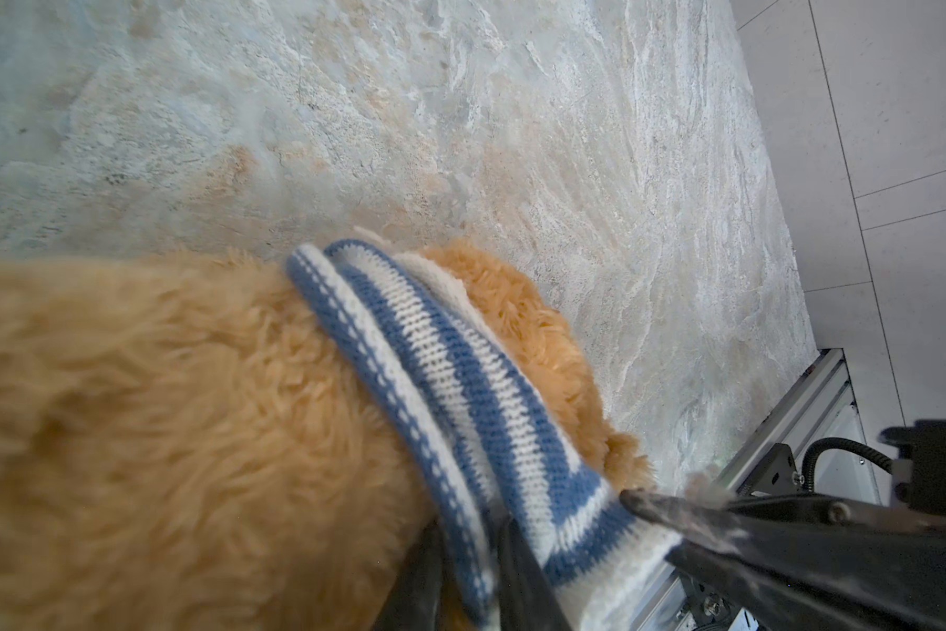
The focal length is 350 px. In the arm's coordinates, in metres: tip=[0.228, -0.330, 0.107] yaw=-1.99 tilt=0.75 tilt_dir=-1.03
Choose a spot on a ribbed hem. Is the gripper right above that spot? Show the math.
Ribbed hem: pixel (461, 383)
Where the gripper would land: (465, 540)
Offset right in the picture: about -0.009 m
Offset up in the picture: about 0.038 m
Picture right, in the arm's axes = (cos(yaw), sin(yaw)) = (cos(-1.99), sin(-1.99)) = (-0.407, -0.913)
Picture up, in the arm's axes = (-sin(yaw), cos(yaw)) = (0.913, -0.407)
Move = offset right * picture right + offset up * picture up = -0.009 * (-0.407, -0.913) + 0.038 * (0.913, -0.407) = (0.038, -0.007) m
Target = tip + move = (0.228, -0.330) + (0.038, -0.007) = (0.266, -0.337) m
Distance to move = sqrt(0.038^2 + (-0.007)^2) = 0.039 m
Lined up (within 0.02 m)? 0.039 >= 0.02, so no
